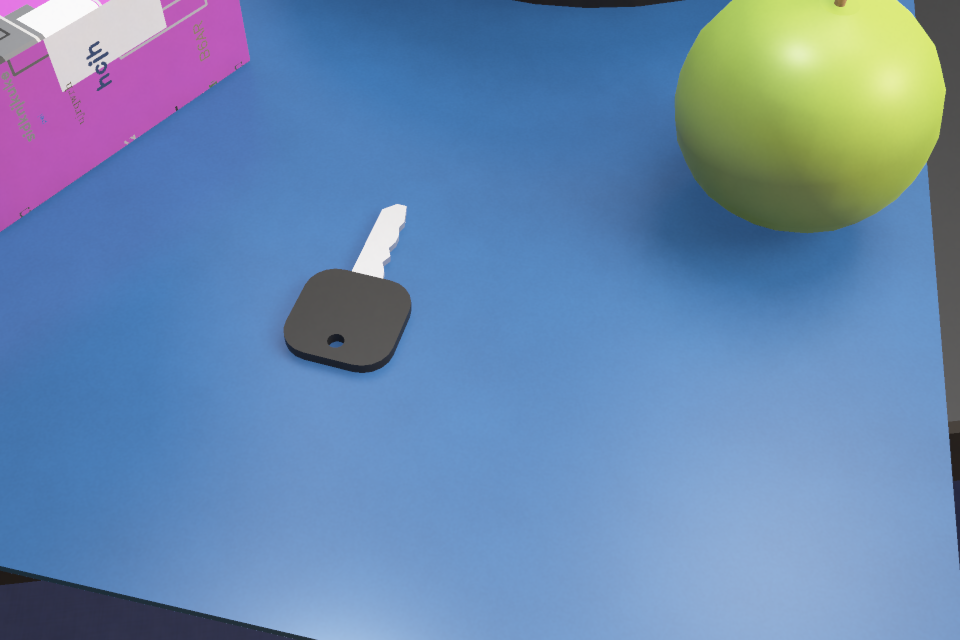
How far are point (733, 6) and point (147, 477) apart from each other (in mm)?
171

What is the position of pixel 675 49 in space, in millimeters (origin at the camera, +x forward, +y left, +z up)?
(313, -60, 83)

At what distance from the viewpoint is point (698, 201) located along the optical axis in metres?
0.27

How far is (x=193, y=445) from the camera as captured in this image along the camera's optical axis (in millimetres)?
220

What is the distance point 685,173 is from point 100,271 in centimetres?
15.5

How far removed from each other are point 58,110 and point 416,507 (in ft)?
0.45

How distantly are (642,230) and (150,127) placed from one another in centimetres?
13.8

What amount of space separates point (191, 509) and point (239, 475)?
0.01 meters

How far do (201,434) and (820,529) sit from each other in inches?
5.23

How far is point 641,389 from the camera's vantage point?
0.23 m

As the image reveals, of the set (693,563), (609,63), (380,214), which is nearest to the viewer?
(693,563)

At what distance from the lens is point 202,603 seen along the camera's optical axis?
0.647 feet

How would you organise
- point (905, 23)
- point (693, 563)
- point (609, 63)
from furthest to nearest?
point (609, 63)
point (905, 23)
point (693, 563)

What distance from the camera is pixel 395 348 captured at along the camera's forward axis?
23.6 centimetres

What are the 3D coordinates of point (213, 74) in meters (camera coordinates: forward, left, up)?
(0.293, 0.077, 0.071)

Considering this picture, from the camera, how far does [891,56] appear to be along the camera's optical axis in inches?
8.77

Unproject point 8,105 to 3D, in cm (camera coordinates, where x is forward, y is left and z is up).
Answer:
(24.1, 11.2, 5.1)

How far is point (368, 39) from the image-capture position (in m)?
0.31

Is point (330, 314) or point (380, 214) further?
point (380, 214)

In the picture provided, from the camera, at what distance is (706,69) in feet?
0.78

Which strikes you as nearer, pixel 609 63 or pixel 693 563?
pixel 693 563

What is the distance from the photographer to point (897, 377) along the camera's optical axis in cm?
23.6

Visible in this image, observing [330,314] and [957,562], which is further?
[330,314]
